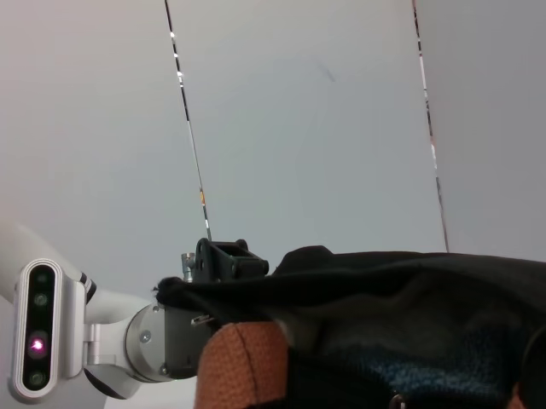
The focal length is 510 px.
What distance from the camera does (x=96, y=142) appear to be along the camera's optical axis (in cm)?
77.1

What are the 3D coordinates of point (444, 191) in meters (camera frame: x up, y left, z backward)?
(0.025, -0.280, -0.878)

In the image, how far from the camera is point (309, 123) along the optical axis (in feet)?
2.726

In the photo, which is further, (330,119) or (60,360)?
(330,119)

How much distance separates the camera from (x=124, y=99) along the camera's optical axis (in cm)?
77.2

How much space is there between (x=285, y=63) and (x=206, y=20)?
0.135 metres

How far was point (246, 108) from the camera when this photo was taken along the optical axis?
80.8 cm

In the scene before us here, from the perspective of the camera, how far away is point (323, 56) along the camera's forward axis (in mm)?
823

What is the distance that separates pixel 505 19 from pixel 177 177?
0.514m

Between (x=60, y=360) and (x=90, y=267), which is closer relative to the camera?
(x=60, y=360)

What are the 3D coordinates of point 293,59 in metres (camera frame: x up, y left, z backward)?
(0.231, -0.024, -0.815)

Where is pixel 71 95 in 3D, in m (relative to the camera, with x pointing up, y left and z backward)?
(0.160, 0.302, -0.758)

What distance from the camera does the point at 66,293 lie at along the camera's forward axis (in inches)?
12.45

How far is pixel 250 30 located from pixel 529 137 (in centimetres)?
43.1

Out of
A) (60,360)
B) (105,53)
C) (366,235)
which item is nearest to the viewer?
(60,360)

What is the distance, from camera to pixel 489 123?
0.759 metres

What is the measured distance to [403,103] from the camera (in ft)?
2.811

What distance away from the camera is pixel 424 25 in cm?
83.4

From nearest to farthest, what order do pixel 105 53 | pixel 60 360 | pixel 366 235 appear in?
pixel 60 360 → pixel 105 53 → pixel 366 235

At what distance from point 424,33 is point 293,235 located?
38.8 cm

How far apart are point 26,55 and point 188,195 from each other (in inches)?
11.83

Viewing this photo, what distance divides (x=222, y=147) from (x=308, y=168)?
0.470 feet

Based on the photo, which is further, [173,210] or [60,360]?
[173,210]
